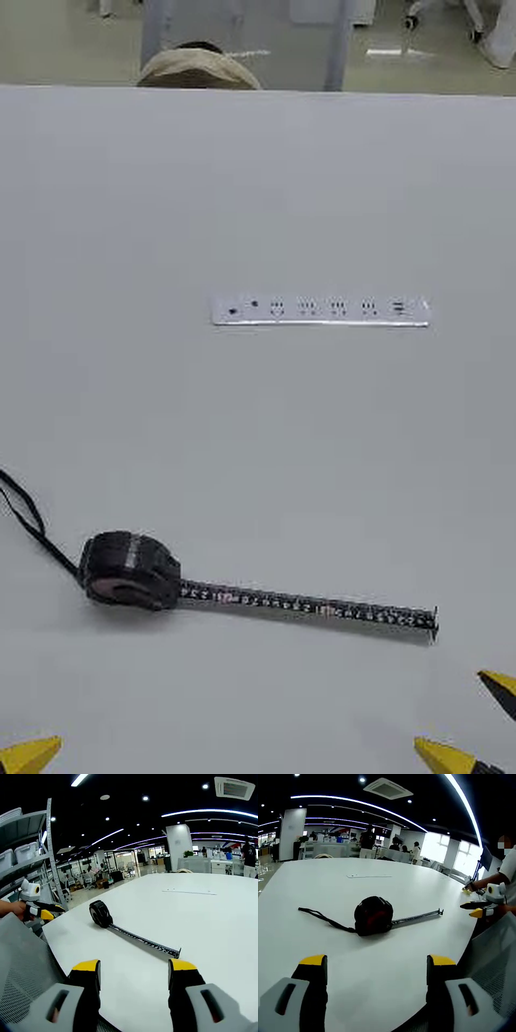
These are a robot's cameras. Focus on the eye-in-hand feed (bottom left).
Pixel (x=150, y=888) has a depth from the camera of 700 mm.
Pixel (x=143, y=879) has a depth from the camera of 1048 mm.
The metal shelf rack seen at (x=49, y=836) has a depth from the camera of 768 mm.
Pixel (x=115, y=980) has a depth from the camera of 178 mm.
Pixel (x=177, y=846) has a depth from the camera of 4509 mm.
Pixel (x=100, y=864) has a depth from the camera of 5482 mm.
